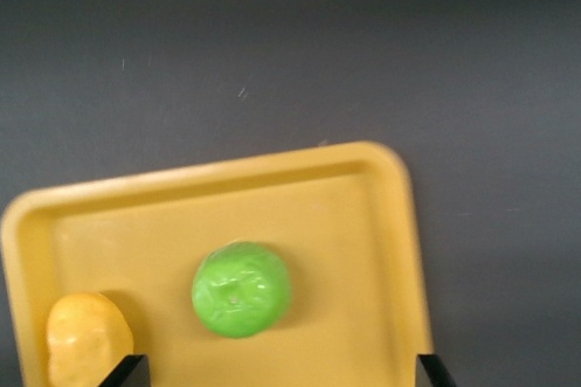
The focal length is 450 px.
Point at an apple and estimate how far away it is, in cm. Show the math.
Pixel: (242, 290)
Edges: (192, 289), (290, 289)
Size in the image = 290 - 192 = 98 px
Physical size ~ 7.0 cm
Depth = focal length * physical size / size in the image = 450 * 7.0 / 98 = 32.1 cm
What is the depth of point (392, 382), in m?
0.380
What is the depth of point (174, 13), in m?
0.375
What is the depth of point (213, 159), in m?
0.380
